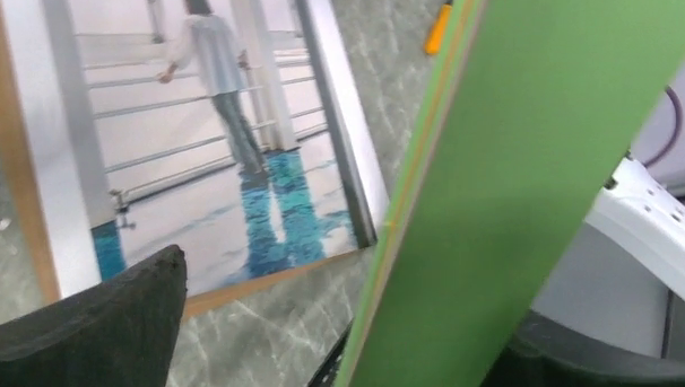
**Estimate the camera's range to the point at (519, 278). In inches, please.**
2.8 in.

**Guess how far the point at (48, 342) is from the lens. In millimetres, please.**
Approximately 75 mm.

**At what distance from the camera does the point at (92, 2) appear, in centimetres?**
Around 38.6 cm.

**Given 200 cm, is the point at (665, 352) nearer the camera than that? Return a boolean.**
True

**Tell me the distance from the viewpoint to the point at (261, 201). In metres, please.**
Depth: 0.423 m.

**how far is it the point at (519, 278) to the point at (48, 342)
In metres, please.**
Best guess: 0.073 m.

